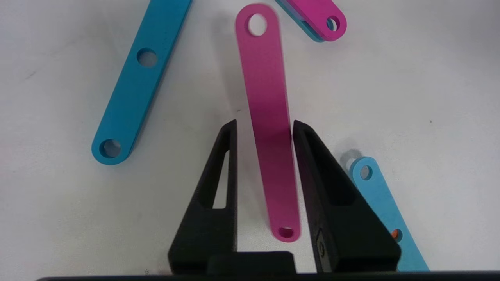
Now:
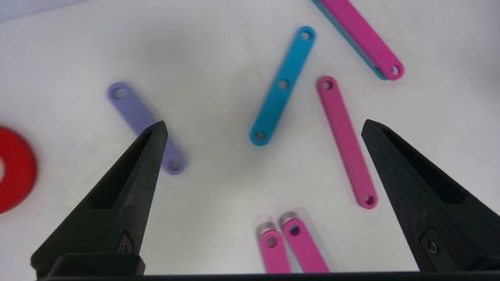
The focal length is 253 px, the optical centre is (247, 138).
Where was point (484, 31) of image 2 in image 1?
out of view
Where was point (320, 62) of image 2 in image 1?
[216, 18]
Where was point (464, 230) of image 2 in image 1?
on the gripper
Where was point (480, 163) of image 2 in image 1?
[455, 149]
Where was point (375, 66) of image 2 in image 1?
[302, 20]
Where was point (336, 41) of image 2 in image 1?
out of view
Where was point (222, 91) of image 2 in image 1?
[43, 78]
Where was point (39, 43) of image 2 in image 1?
out of view
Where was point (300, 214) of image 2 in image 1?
hidden
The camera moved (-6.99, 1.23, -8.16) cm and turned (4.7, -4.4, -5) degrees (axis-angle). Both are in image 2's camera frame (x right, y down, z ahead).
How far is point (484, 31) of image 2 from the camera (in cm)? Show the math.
In image 1: out of view, so can't triangulate
Depth by eye: about 27.0 cm
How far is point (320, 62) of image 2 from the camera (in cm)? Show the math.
In image 1: (216, 18)
Lens distortion: small
Without the rotation = (216, 18) rotated by (-4.7, 4.4, 5) degrees = (246, 42)
Shift in x = 246 - 320 = -74 px
Pixels from centre = 246 - 247 = -1 px
Depth = (focal length * move right - pixels from centre * move ahead) / shift = (253 * (-6.99) - (-1) * (-8.16)) / (-74) = (-1768.47 - 8.16) / (-74) = -1776.63 / (-74) = 24.0 cm
